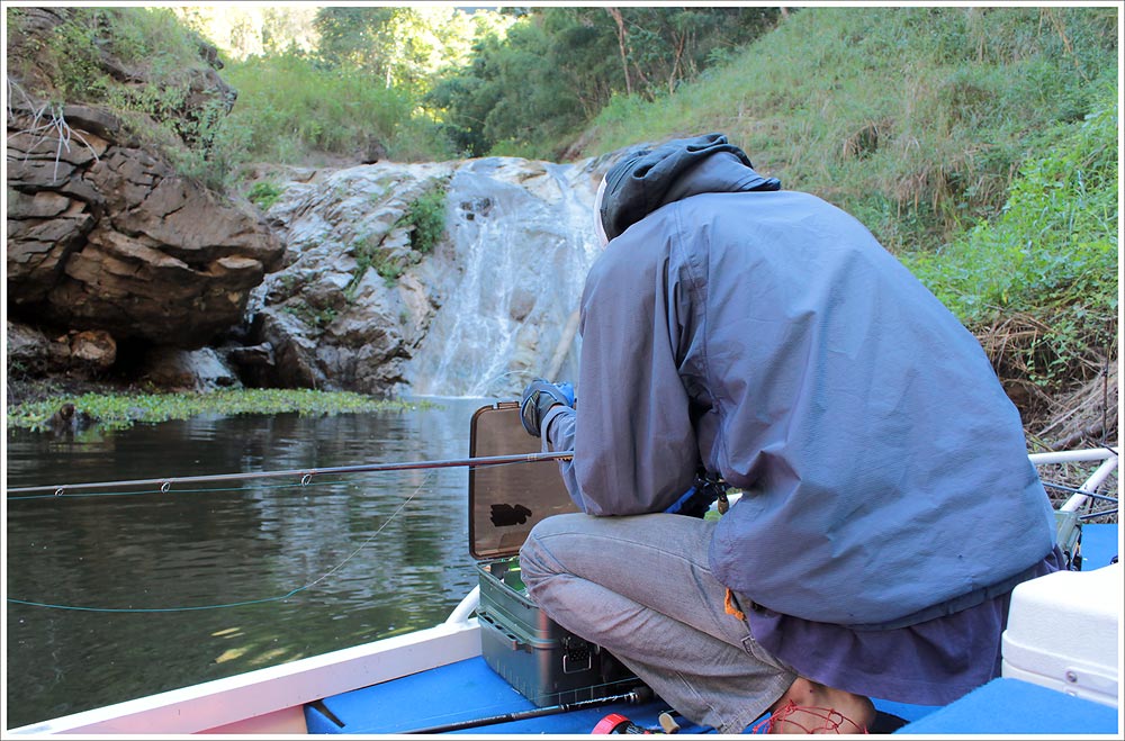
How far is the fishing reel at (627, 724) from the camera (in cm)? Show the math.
Edges: (593, 728), (680, 727)
Physical size ≈ 17.5 cm
Apparent size = √((680 − 593)² + (728 − 727)²) = 87 px
Focal length ≈ 890 px
Distance = focal length × physical size ÷ apparent size = 890 × 17.5 ÷ 87 = 179.0 cm
